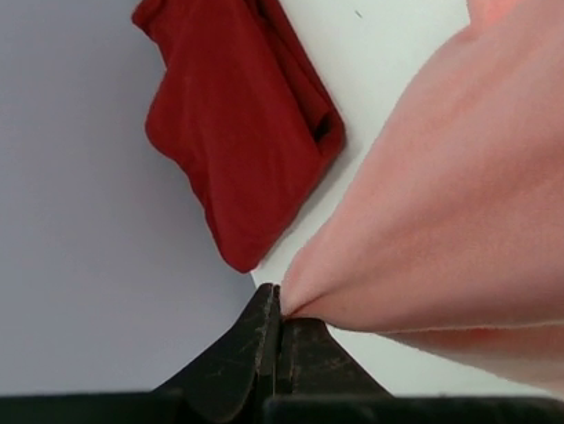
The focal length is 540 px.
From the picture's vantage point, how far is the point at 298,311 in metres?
0.117

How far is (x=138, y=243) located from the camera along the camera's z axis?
0.529 metres

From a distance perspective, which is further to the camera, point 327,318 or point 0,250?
point 0,250

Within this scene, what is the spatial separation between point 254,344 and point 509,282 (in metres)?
0.065

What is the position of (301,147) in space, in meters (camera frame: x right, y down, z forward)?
(0.013, -0.041, 0.345)

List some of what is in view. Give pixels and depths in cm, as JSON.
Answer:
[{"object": "lilac wall", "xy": [6, 170], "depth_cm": 50.7}]

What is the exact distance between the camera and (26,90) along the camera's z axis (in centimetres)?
54.0

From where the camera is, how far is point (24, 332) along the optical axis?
18.40 inches

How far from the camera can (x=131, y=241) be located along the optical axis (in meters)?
0.527

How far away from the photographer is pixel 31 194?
1.668 ft

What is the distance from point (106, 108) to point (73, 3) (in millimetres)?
127

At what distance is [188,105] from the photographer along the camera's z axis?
0.463m

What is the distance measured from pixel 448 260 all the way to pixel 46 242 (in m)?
0.451

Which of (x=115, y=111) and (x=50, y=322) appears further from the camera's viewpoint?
(x=115, y=111)

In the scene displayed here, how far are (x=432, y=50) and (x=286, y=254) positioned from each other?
0.234m

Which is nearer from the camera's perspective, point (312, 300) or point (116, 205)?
point (312, 300)

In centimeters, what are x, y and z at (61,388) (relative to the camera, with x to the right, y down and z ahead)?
(-18.7, 15.0, 46.1)

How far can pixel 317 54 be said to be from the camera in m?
0.354
